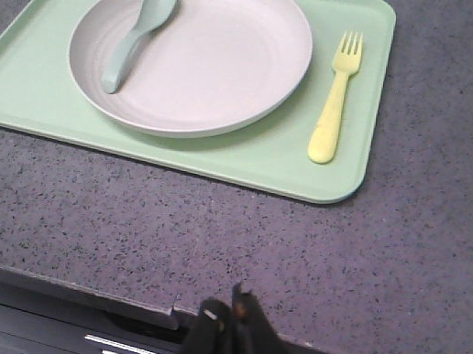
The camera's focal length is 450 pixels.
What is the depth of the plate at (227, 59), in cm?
40.1
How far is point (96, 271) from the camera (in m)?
0.335
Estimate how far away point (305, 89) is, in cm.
42.2
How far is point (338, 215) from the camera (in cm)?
35.3
